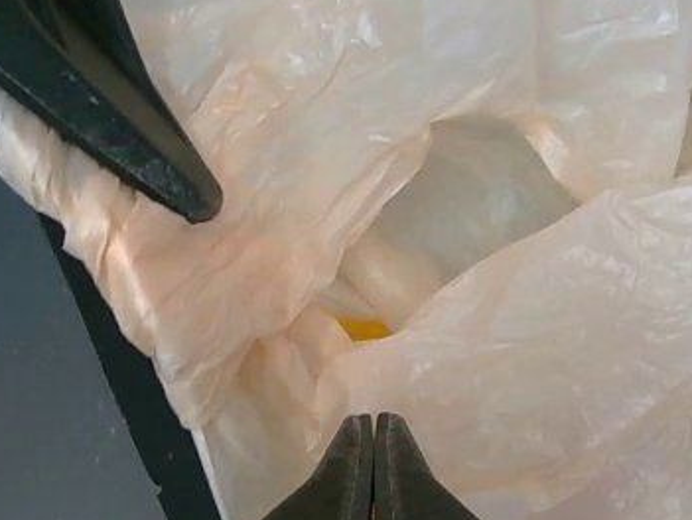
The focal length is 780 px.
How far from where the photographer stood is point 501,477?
0.490ft

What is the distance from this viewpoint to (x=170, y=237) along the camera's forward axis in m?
0.143

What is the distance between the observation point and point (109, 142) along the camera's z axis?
0.127m

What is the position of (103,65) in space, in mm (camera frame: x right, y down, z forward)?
(-40, -32, 133)

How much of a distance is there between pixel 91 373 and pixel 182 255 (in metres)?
0.320

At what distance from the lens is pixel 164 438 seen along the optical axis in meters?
0.412

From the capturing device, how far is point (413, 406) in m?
0.151

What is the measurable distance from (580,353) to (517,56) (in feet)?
0.213

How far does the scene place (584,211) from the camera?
15.4 centimetres

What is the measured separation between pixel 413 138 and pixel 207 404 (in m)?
0.069

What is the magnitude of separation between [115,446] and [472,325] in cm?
32.6

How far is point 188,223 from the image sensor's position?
0.146 metres

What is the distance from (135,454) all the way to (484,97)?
0.323 meters

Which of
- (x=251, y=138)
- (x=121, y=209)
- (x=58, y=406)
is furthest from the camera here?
(x=58, y=406)

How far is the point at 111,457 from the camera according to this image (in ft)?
1.401

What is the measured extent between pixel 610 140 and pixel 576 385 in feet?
0.185

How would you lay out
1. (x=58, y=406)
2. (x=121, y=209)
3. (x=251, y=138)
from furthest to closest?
(x=58, y=406)
(x=251, y=138)
(x=121, y=209)

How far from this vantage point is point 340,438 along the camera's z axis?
0.128 metres

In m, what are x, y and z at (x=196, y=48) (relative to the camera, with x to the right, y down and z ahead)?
(-0.030, -0.042, 0.162)

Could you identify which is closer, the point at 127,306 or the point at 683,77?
the point at 127,306

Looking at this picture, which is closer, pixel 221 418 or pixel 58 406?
pixel 221 418

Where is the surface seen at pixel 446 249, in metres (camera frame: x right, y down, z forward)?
(0.025, -0.002, 0.190)

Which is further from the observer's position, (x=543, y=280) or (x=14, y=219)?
(x=14, y=219)
